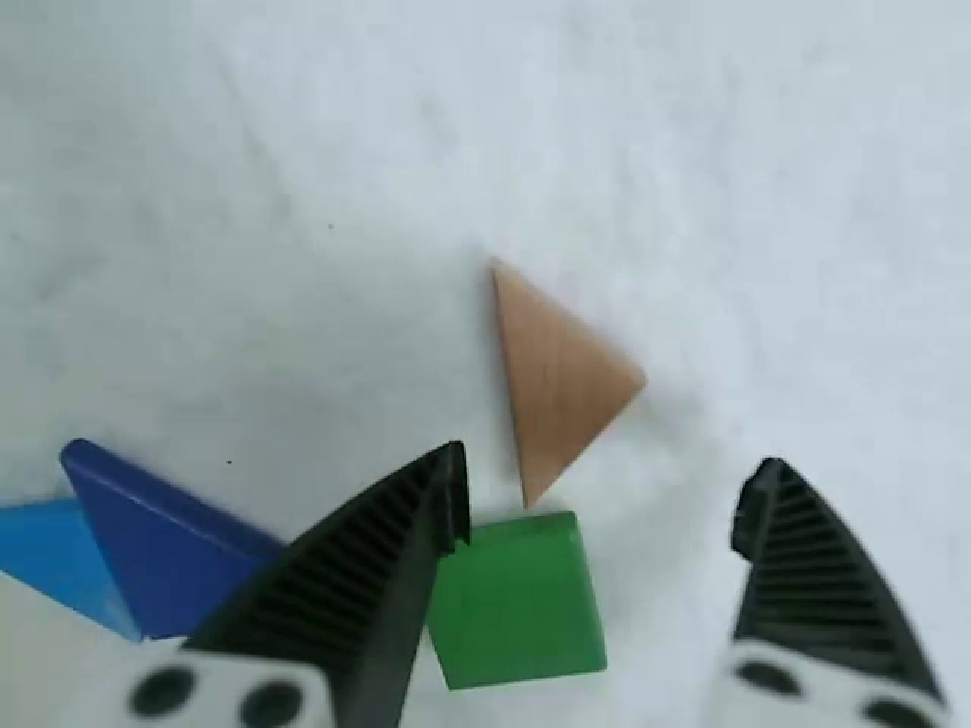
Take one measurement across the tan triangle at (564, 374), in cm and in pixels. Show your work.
True span ≈ 2.3 cm
Endpoints: (506, 384), (632, 364)
Apparent span = sqrt((632 - 506)^2 + (384 - 364)^2) = 128 px
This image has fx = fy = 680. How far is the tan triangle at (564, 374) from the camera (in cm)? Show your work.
Depth = focal length * true span / apparent span = 680 * 2.3 / 128 = 12.2 cm
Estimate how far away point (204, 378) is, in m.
0.132
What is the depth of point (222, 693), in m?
0.072
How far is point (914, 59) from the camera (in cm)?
10.4
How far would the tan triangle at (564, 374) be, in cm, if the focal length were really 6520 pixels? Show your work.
Depth = focal length * true span / apparent span = 6520 * 2.3 / 128 = 117.2 cm
